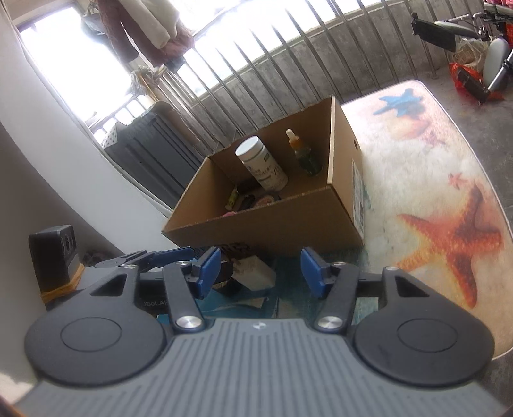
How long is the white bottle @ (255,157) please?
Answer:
4.6 inches end to end.
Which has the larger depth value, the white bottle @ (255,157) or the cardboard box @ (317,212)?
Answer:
the white bottle
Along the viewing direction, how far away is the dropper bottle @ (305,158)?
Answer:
Estimated at 16.5 inches.
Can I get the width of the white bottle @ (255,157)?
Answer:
About 2.0 inches.
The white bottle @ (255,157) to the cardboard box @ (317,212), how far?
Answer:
Roughly 8.4 inches in a straight line.
